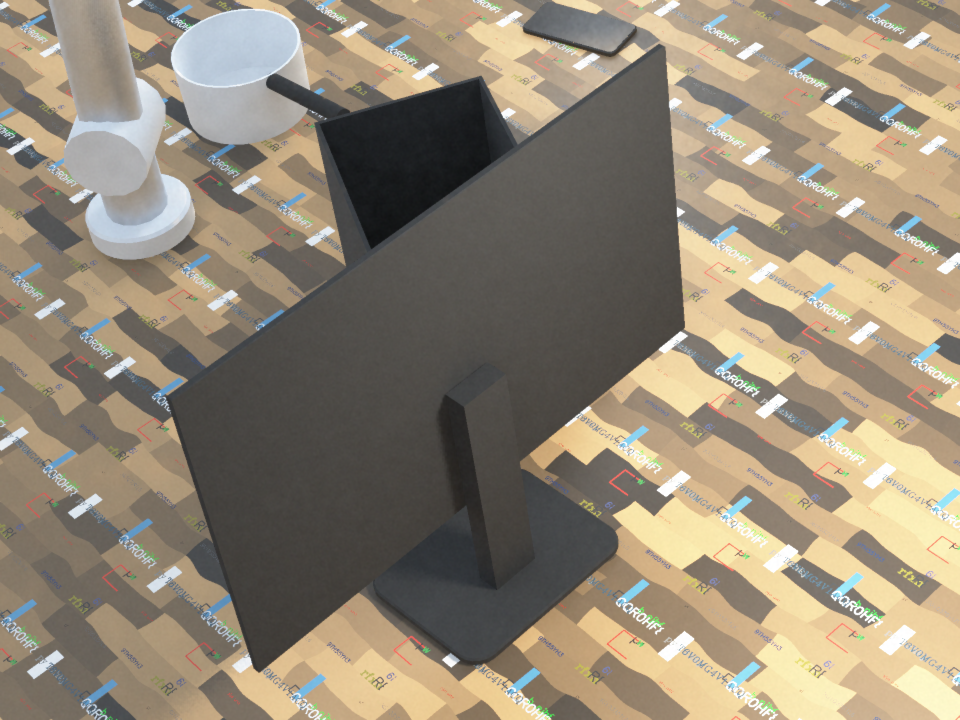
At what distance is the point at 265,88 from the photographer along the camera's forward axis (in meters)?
2.653

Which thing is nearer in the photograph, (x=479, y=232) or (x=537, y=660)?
(x=479, y=232)

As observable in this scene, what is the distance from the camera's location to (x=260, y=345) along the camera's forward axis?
1725 mm

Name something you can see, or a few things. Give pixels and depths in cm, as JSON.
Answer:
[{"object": "phone", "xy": [580, 29], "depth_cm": 278.2}]

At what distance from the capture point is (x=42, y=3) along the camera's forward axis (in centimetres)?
299.8

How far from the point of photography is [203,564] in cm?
219.8

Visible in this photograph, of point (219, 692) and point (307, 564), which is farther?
point (219, 692)

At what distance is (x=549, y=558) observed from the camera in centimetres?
213.4

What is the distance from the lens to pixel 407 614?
82.87 inches

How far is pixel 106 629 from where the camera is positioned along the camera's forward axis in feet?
7.056

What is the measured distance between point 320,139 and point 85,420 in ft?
1.375

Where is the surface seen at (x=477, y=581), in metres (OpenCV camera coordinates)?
(-0.003, 0.226, 2.124)

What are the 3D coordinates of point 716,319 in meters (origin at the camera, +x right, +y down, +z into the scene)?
(0.270, -0.046, 2.368)

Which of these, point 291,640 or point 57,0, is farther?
point 57,0

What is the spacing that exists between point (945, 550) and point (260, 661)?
2.290ft

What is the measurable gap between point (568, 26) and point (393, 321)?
105.8 centimetres

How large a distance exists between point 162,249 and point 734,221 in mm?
700

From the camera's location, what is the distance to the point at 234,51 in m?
2.797
